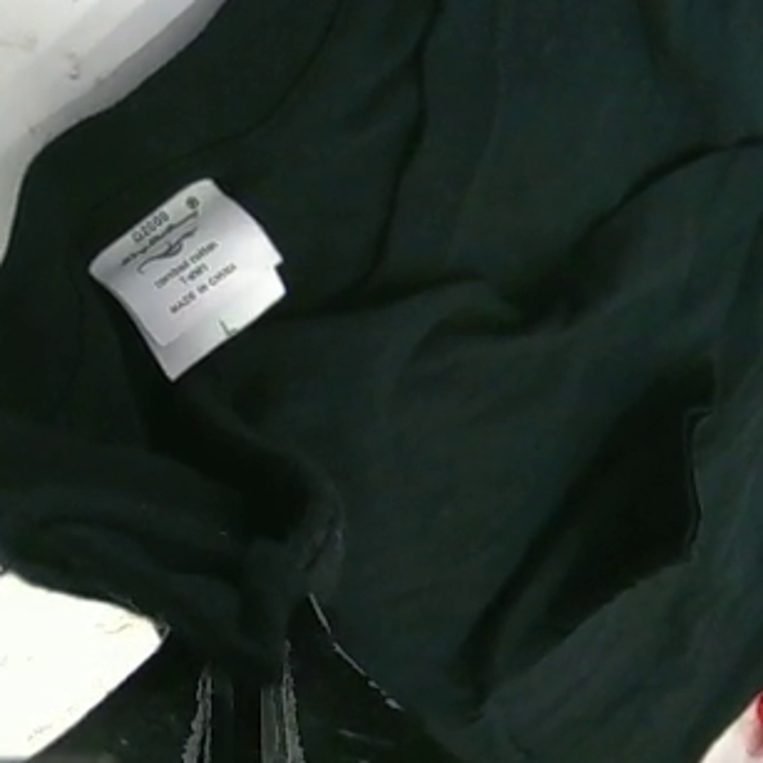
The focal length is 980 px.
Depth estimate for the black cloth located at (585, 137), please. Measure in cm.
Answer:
24.5 cm
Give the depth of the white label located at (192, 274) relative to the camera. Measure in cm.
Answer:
19.0 cm
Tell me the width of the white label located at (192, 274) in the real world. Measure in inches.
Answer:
1.2 in
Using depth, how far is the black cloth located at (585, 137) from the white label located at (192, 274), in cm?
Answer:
11.9 cm
